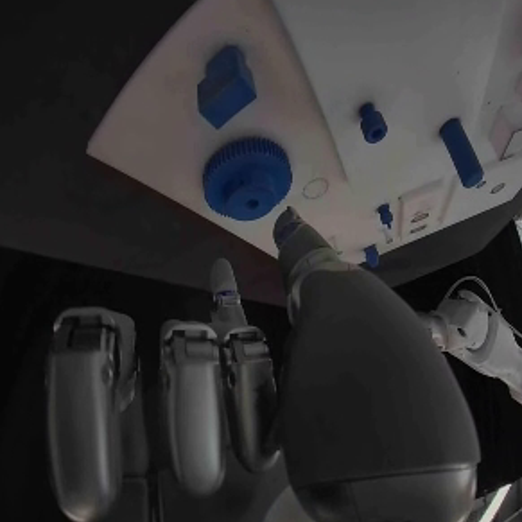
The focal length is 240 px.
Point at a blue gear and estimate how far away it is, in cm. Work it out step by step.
Pixel: (243, 182)
Edge pixels: (247, 139), (247, 219)
Apparent size = 219 - 139 = 80 px
True size ≈ 4.6 cm
Depth = focal length * true size / apparent size = 240 * 4.6 / 80 = 13.8 cm
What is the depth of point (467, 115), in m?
0.117
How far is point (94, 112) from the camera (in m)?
0.088
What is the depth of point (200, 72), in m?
0.089
